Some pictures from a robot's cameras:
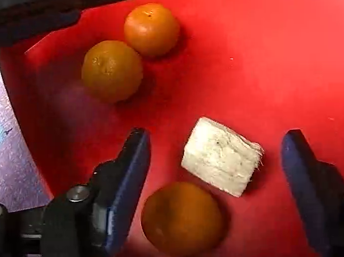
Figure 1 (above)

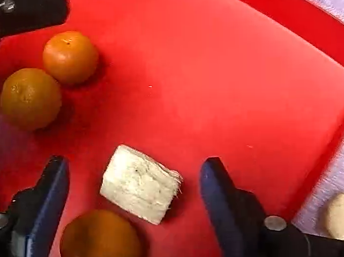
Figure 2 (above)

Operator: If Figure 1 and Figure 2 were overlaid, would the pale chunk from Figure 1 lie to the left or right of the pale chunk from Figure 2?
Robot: right
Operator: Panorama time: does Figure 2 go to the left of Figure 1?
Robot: no
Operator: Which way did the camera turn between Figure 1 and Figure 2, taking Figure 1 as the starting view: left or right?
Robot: right
